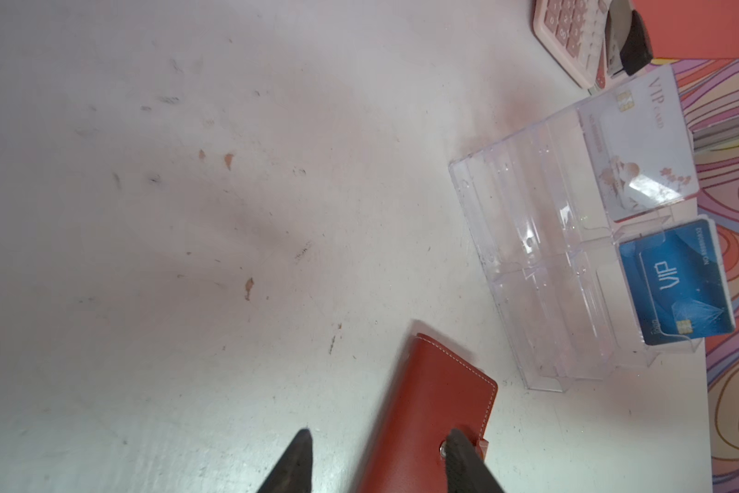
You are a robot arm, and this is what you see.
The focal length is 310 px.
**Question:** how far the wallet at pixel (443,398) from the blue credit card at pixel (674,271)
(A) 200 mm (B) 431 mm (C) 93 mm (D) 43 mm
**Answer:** A

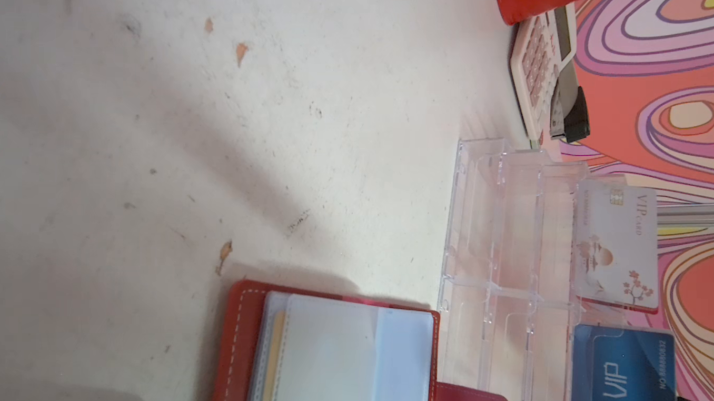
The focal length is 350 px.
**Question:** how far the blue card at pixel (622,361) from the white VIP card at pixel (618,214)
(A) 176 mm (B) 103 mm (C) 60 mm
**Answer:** B

